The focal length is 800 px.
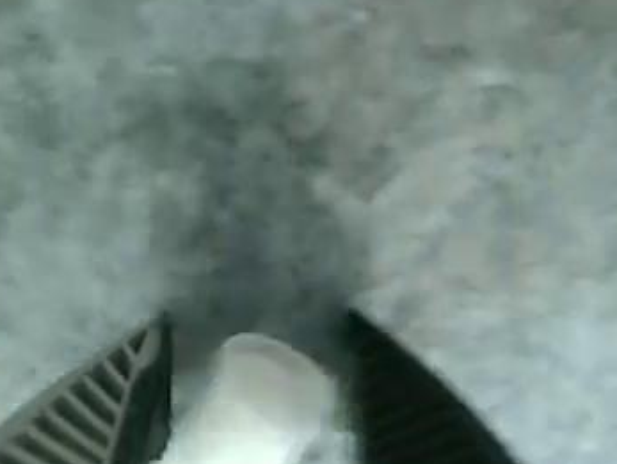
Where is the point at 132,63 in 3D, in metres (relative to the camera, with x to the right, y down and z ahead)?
(-0.024, -0.023, 0.109)

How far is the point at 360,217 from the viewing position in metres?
0.119

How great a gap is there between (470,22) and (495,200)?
0.086 feet

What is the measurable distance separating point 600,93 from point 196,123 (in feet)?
0.185

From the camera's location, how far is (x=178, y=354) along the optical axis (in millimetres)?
126

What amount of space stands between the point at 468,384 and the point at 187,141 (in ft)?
0.197

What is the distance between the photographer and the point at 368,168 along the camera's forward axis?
117 millimetres

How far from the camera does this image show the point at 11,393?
12.7 centimetres

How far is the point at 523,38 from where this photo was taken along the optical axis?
11.1cm

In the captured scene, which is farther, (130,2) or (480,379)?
(480,379)

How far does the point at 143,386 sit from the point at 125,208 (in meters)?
0.026

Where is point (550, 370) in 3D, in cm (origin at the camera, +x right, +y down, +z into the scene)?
(3.9, 2.2, 13.1)

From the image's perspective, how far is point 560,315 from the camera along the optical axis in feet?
0.419

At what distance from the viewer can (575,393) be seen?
0.438 ft

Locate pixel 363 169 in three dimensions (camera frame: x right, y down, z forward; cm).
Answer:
(0.8, -0.9, 11.7)

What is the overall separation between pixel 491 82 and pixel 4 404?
9.0cm

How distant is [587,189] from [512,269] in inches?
0.62

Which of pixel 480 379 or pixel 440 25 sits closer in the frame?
pixel 440 25

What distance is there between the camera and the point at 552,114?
11.5cm

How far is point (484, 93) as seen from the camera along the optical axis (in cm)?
11.3
